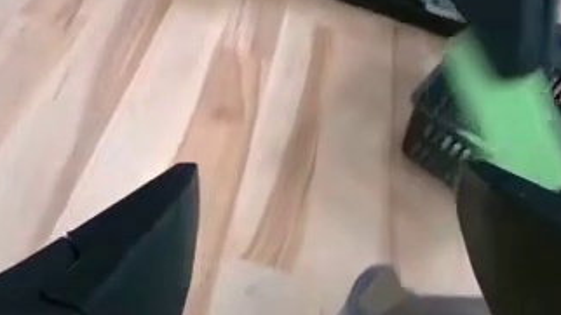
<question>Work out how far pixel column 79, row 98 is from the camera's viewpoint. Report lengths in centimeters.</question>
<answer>34.9 cm</answer>
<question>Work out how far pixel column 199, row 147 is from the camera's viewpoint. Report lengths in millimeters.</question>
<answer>353 mm</answer>
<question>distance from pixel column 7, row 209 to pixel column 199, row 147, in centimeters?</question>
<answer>11.2 cm</answer>
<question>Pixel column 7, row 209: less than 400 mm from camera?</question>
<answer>Yep</answer>
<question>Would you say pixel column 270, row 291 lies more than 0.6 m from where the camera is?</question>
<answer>Nope</answer>
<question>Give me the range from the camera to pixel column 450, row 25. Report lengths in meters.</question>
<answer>0.510 m</answer>
